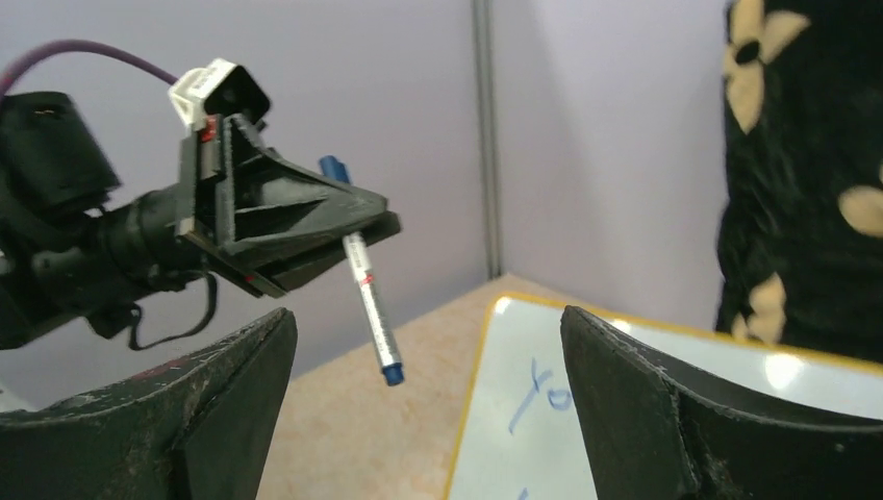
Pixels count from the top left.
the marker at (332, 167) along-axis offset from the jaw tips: 13.1 cm.
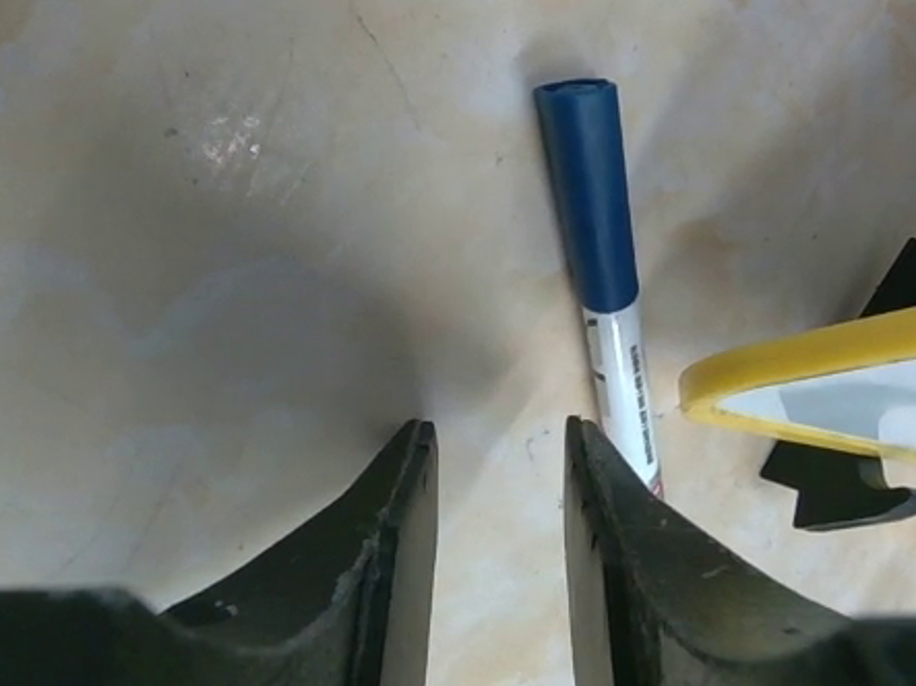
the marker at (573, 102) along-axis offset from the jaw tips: 2.7 cm.
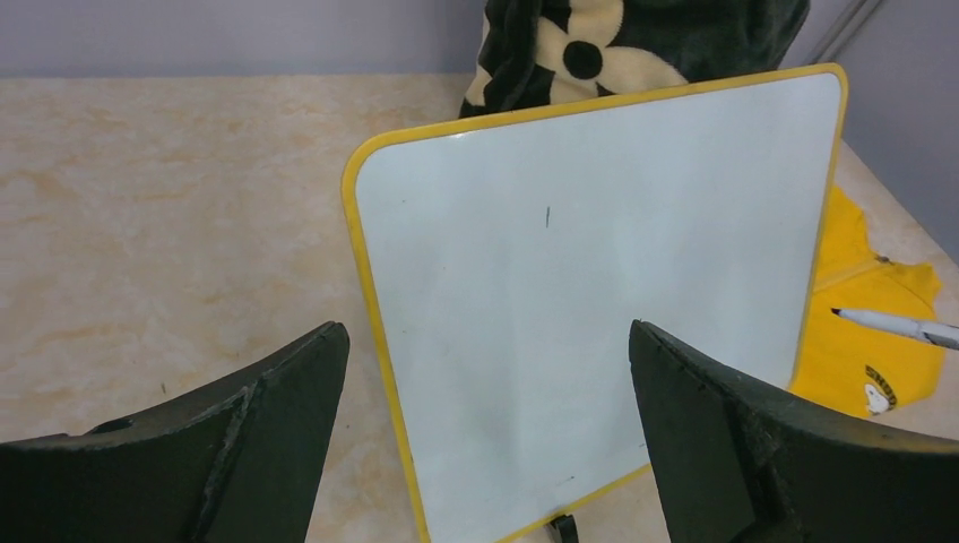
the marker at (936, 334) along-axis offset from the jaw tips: 3.2 cm.
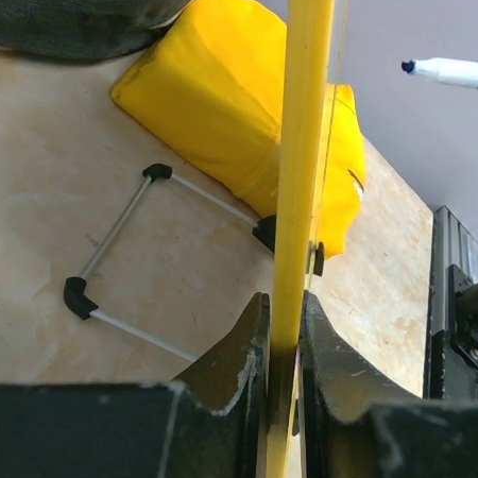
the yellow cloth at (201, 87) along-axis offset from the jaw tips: 26.0 cm.
